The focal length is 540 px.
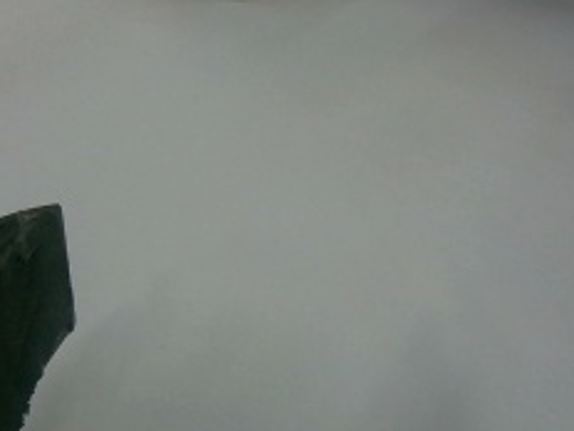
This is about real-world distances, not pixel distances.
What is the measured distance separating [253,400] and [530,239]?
124 millimetres

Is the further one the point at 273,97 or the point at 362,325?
the point at 273,97

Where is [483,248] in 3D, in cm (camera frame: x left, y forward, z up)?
(-7.4, 20.2, -1.3)

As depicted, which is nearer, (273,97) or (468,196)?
(468,196)

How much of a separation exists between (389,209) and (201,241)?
0.246ft

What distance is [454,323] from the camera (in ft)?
0.588

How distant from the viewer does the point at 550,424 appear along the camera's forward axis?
157 millimetres

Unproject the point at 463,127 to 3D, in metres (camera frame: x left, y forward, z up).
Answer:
(-0.084, 0.256, 0.042)

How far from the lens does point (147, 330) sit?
17.0 centimetres

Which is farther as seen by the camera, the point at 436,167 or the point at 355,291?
the point at 436,167

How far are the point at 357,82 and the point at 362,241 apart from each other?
4.28 inches

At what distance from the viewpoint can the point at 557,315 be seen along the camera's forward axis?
183mm

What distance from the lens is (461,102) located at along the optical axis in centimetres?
27.0

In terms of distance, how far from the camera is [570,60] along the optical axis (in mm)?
307

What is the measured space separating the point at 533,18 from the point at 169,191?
0.268 meters

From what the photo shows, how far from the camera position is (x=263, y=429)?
0.495ft

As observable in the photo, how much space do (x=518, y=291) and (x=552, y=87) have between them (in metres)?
0.147

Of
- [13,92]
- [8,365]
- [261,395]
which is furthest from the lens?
[13,92]

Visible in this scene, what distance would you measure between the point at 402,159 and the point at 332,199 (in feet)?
0.137

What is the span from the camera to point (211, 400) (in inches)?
6.14

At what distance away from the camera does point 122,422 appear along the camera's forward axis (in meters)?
0.150

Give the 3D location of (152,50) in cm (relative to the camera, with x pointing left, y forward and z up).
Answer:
(7.3, 28.8, 8.9)

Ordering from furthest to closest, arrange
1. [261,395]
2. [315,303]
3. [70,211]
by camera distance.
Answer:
[70,211] > [315,303] > [261,395]
